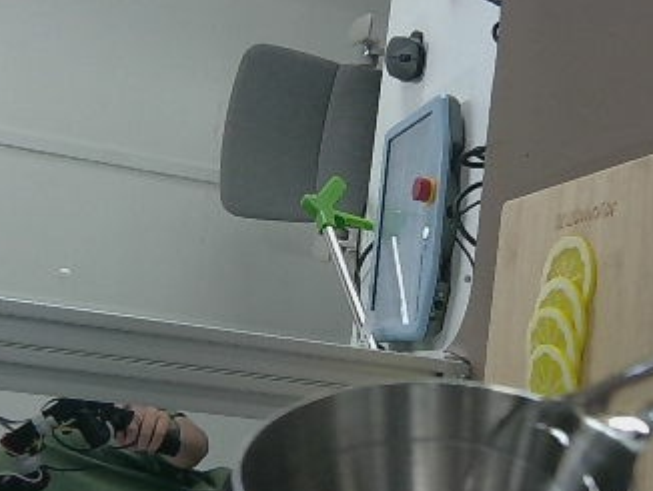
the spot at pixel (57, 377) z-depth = 0.640 metres
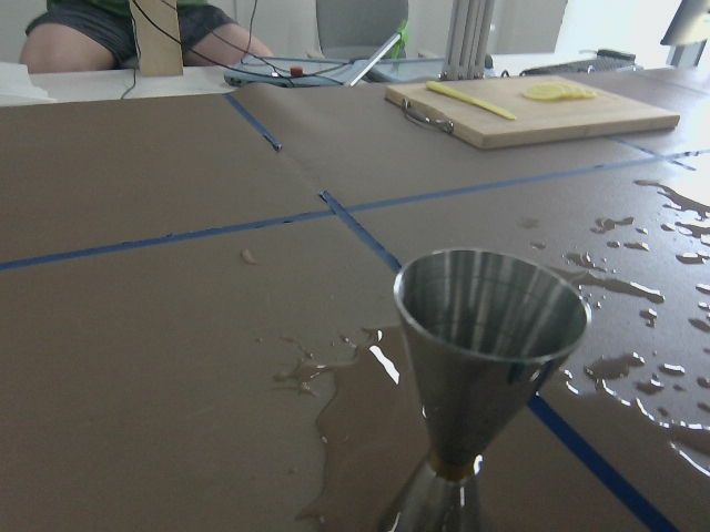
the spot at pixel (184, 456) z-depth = 0.217 metres
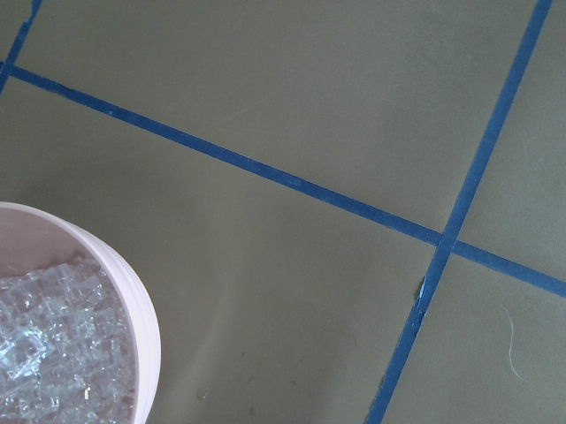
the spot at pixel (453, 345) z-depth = 0.291 metres
